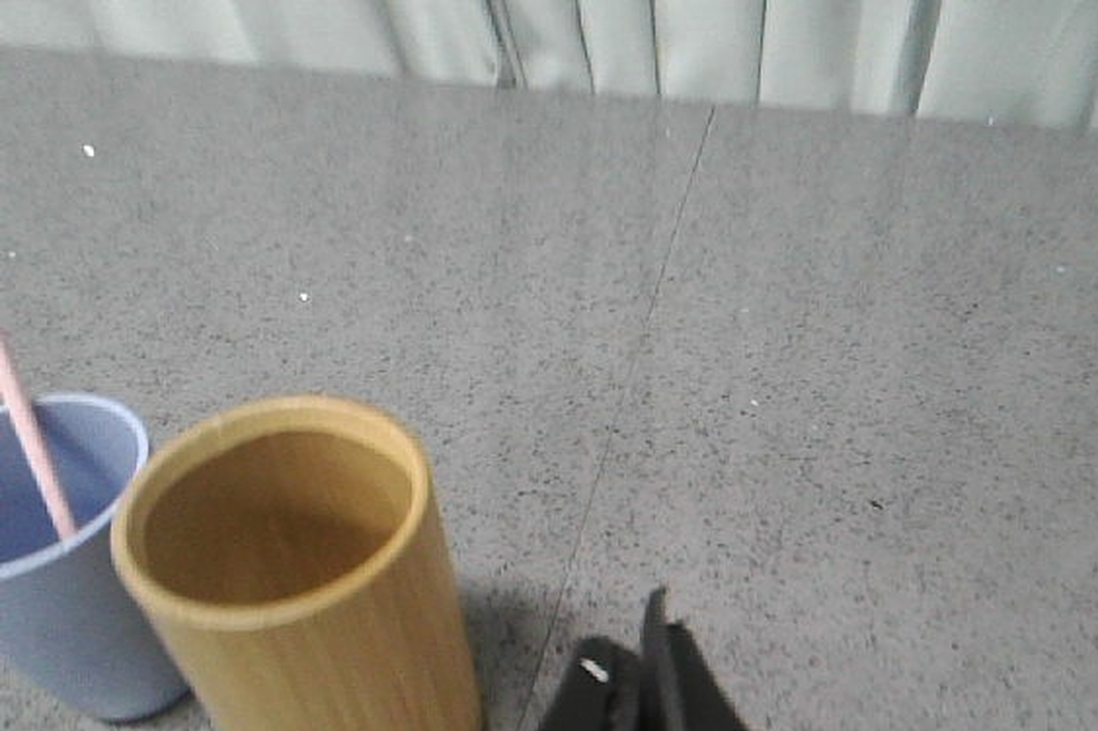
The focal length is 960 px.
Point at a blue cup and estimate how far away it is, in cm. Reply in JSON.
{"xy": [75, 632], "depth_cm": 30.0}
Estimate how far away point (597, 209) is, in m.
0.590
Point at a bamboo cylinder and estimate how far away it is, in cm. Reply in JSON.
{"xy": [279, 546], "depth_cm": 31.1}
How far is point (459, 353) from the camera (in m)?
0.498
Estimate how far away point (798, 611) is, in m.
0.381
